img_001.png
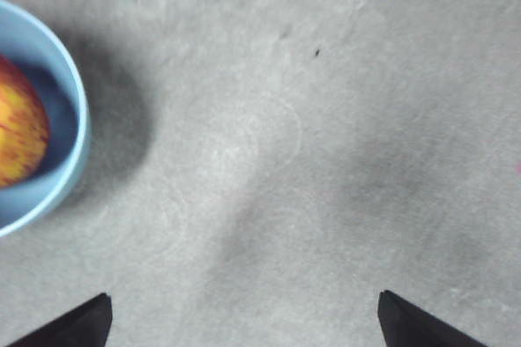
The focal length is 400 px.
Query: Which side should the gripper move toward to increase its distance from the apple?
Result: right
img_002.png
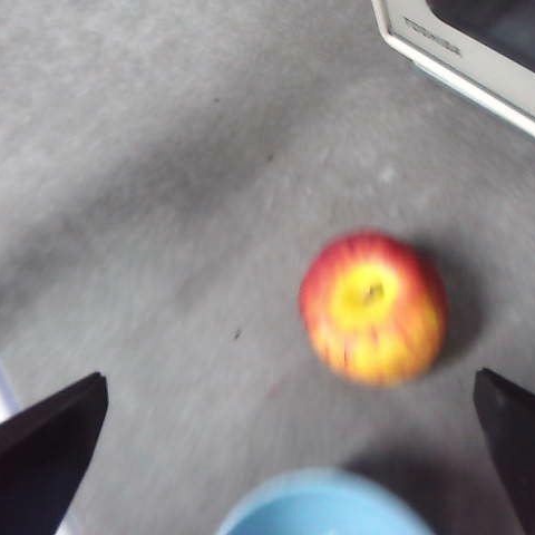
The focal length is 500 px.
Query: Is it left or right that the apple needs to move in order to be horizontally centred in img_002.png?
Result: left
